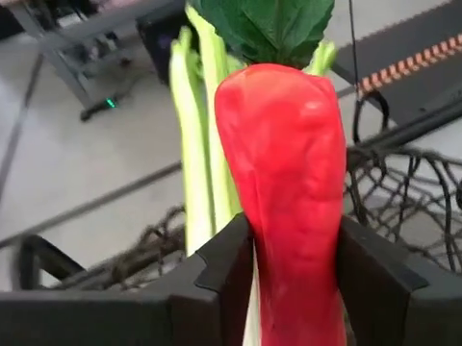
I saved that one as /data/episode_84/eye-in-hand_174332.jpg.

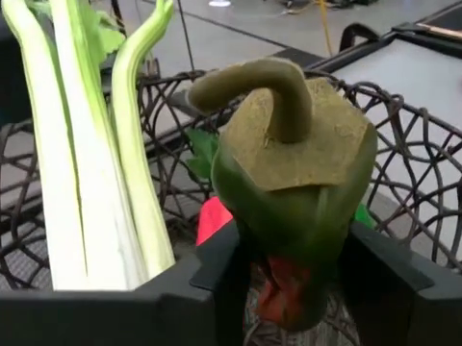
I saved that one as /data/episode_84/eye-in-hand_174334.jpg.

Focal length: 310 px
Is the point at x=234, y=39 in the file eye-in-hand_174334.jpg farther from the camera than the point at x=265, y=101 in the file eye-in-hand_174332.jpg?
Yes
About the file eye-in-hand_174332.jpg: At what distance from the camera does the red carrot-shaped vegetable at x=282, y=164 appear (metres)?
0.083 m
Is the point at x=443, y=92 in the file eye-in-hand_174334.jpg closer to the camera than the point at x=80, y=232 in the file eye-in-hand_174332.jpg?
Yes
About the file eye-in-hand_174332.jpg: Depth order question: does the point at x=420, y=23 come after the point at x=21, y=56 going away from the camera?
No
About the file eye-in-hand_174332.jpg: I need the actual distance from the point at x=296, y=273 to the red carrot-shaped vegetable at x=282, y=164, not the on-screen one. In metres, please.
0.033 m
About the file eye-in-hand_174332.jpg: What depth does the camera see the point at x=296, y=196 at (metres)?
0.085 m
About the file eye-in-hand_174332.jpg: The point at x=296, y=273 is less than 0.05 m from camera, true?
No
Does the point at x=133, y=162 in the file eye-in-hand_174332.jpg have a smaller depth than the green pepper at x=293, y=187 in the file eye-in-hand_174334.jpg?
No
